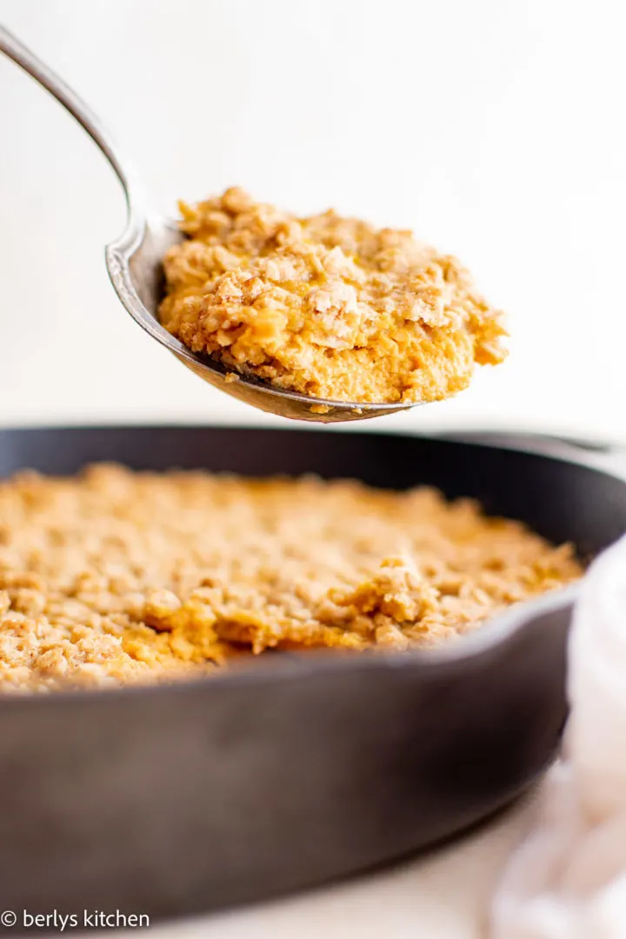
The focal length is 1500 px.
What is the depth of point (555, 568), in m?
0.40
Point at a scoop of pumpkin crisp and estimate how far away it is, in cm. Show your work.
Position in the image: (327, 304)
Opposite edges: (166, 262), (504, 352)
Apparent size = √((504 − 166)² + (352 − 262)²) = 350 px
Actual size ≈ 8.0 cm
Distance = focal length × actual size ÷ apparent size = 1500 × 8.0 ÷ 350 = 34.3 cm
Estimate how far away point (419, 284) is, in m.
0.34
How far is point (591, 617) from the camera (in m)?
0.29
